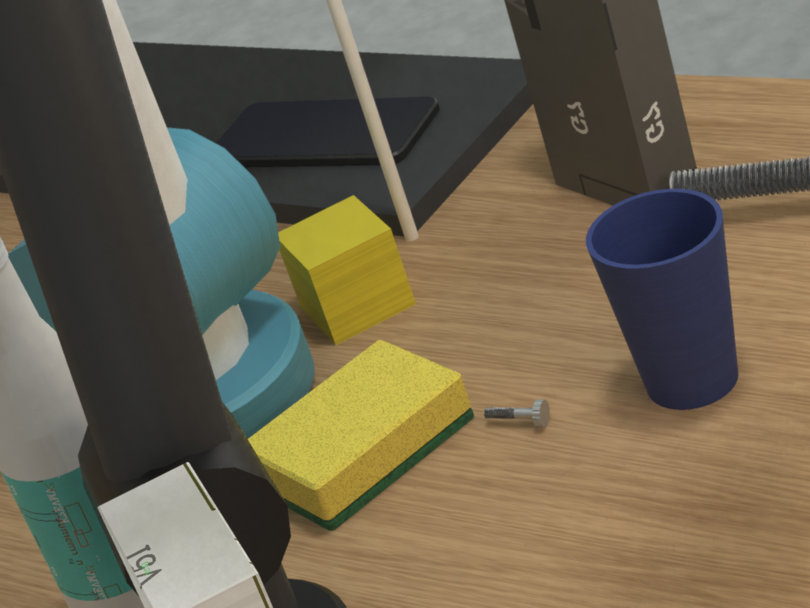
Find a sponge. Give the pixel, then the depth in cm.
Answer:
(361, 431), 103.4 cm

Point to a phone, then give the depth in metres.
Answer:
(324, 131), 1.328 metres

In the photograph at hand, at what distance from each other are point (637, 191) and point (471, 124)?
16.4 cm

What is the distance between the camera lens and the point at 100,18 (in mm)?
748

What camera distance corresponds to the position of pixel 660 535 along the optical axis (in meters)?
0.953

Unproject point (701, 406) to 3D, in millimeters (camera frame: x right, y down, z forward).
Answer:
(149, 51, 1022)

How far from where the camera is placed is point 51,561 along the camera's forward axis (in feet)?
3.154

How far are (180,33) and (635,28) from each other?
9.032ft

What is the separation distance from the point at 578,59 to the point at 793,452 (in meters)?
0.282

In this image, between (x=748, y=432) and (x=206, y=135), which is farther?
(x=206, y=135)

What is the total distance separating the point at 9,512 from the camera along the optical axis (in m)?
1.116

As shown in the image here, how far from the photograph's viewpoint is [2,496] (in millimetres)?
1131

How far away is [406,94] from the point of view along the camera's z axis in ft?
4.450

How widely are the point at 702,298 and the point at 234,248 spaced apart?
254 millimetres

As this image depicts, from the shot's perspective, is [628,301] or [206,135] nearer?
[628,301]

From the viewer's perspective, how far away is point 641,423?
1025 mm

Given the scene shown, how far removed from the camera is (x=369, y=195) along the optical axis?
126.0 centimetres

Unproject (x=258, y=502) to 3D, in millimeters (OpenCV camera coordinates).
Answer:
(-60, 81, 836)

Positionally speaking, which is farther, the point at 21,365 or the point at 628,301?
the point at 628,301
